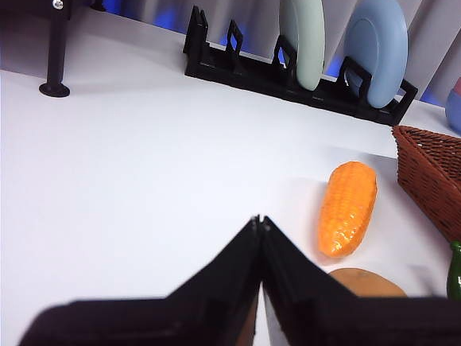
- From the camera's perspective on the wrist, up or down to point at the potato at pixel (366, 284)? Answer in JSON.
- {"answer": "down"}
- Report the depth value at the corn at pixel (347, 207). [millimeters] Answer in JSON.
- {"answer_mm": 306}
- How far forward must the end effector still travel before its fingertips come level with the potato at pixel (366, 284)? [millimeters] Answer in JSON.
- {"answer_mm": 58}
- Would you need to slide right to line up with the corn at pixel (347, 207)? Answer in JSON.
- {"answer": true}
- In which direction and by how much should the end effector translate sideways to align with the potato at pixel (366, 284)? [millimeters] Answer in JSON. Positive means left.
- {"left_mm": -63}
